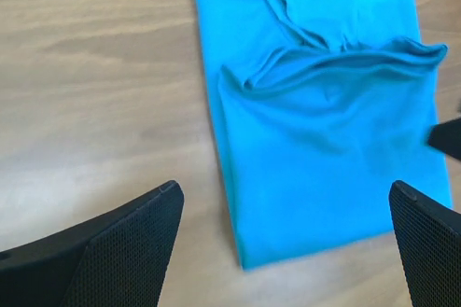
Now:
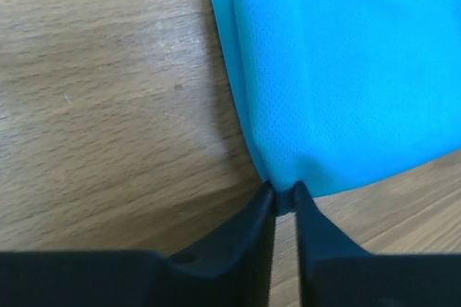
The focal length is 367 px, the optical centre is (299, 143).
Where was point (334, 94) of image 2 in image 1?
[282, 210]
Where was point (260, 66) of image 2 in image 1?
[245, 199]
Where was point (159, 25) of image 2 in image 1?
[203, 182]
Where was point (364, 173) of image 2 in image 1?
[301, 250]
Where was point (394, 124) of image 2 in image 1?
[317, 224]
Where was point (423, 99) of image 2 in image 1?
[336, 211]
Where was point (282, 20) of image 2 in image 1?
[256, 178]
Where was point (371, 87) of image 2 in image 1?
[303, 206]
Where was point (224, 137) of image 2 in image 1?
[230, 231]
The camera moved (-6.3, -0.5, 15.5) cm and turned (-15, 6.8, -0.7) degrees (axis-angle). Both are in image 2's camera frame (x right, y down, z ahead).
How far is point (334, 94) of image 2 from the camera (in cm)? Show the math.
Match in image 1: (282, 210)
Lens distortion: small
With the camera's turn undone = (282, 210) rotated by (15, -6.8, 0.7) degrees = (238, 113)
Parallax in x = 238 - 334 = -96 px
Pixels from centre = 238 - 299 = -61 px
Depth = (focal length × move right - pixels from centre × move ahead) / parallax = (367 × (-6.3) - (-61) × 15.5) / (-96) = (-2312.1 - (-945.5)) / (-96) = -1366.6 / (-96) = 14.2 cm
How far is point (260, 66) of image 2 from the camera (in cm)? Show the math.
Match in image 1: (245, 199)
Lens distortion: small
With the camera's turn undone = (245, 199) rotated by (15, -6.8, 0.7) degrees = (200, 101)
Parallax in x = 200 - 260 = -60 px
Pixels from centre = 200 - 299 = -99 px
Depth = (focal length × move right - pixels from centre × move ahead) / parallax = (367 × (-6.3) - (-99) × 15.5) / (-60) = (-2312.1 - (-1534.5)) / (-60) = -777.6 / (-60) = 13.0 cm
